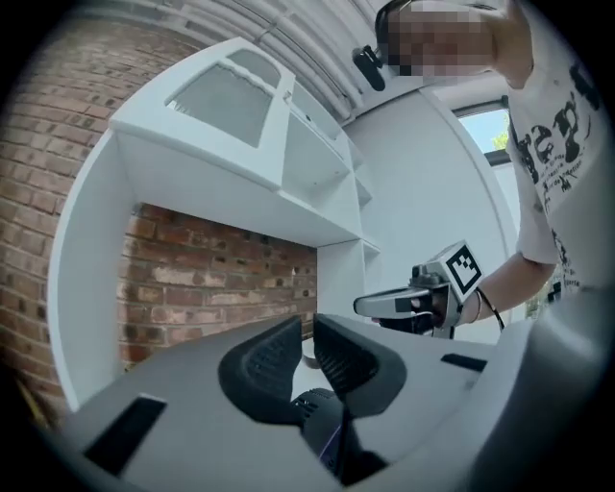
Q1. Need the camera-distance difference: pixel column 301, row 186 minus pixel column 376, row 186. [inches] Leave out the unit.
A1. -11.1

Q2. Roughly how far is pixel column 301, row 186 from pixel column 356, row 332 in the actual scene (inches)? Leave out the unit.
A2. 30.2

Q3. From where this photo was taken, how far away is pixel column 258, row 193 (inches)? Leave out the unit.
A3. 11.1

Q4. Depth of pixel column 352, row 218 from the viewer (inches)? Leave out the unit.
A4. 24.2

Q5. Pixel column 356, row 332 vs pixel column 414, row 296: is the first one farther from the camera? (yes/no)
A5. no

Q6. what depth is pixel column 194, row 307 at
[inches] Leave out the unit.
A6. 14.5

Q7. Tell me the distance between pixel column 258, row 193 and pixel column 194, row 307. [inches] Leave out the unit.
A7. 16.1

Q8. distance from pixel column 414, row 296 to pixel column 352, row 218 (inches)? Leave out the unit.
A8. 19.1

